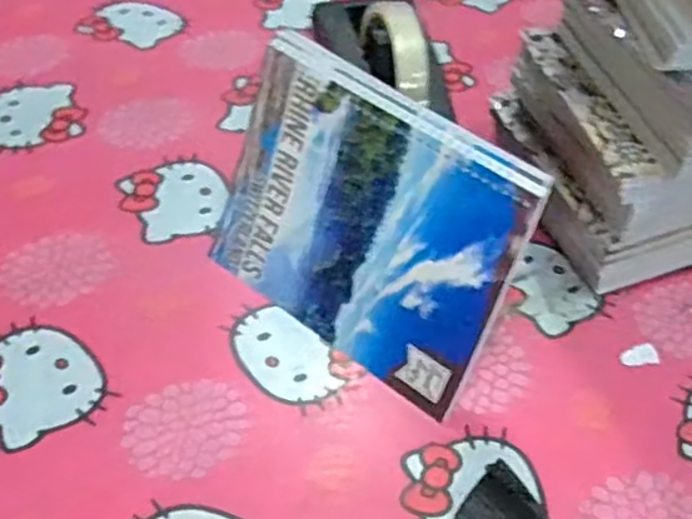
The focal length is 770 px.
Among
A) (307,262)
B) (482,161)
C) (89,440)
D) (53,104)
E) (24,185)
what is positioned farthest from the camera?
(53,104)

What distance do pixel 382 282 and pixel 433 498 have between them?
0.125 metres

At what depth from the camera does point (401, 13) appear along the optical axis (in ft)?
1.660

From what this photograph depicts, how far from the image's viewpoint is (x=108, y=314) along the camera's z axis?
495 mm

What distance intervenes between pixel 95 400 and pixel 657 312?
0.351 m

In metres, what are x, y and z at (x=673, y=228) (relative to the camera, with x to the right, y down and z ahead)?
(0.204, -0.019, 0.467)

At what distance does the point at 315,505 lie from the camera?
406mm

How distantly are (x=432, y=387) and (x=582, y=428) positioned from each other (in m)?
0.091

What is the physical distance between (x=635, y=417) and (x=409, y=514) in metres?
0.147

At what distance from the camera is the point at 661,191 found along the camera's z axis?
1.369 feet

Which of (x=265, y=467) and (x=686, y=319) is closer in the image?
(x=265, y=467)

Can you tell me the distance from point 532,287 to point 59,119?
0.386 metres

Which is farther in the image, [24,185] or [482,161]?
[24,185]

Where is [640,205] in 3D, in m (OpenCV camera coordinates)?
(0.165, -0.030, 0.423)

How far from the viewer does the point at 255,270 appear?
0.507 meters

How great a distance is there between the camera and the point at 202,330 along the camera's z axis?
1.586 feet

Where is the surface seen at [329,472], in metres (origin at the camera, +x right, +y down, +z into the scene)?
(-0.008, 0.117, 0.419)

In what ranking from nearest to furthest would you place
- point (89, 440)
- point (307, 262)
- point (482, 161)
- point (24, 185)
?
point (482, 161) → point (89, 440) → point (307, 262) → point (24, 185)

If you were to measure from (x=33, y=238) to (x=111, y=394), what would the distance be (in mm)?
145

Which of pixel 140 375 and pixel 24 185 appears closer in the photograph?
pixel 140 375

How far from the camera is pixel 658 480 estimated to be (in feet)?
1.343

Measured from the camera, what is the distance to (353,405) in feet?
1.464

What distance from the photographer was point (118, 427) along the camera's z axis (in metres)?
0.442
